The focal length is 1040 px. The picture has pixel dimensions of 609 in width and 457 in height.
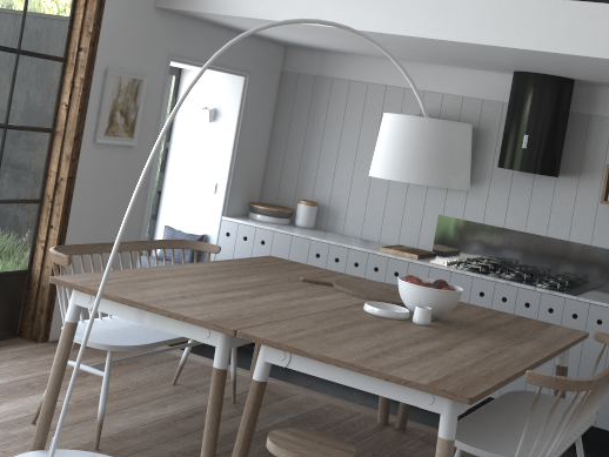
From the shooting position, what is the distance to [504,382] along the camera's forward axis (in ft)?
13.2

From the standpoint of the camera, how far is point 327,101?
321 inches

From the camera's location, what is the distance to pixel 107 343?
4.68 m

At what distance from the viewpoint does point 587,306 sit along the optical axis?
268 inches

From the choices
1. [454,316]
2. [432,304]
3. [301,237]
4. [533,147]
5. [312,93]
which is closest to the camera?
[432,304]

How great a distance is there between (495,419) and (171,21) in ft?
11.6

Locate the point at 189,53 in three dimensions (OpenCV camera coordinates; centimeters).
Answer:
(-80, -121, 708)

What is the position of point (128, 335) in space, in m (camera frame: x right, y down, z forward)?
(-0.82, 0.50, 4.90)

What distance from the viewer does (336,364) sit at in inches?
152

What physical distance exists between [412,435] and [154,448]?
159 cm

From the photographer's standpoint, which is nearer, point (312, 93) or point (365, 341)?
point (365, 341)

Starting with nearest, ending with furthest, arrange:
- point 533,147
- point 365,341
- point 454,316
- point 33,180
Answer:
point 365,341 → point 454,316 → point 33,180 → point 533,147

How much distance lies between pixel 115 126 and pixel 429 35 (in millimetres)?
2054

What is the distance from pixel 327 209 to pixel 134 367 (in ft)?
8.36

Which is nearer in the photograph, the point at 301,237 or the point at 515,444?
the point at 515,444

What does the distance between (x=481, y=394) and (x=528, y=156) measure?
3.61 m

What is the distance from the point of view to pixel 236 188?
807 centimetres

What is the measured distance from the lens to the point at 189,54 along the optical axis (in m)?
7.09

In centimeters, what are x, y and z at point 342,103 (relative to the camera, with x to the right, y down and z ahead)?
(30, -98, 811)

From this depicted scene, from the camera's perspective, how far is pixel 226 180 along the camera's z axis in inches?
312

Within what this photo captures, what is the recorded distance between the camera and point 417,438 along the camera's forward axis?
5.76 metres

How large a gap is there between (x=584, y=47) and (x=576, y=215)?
2.14m
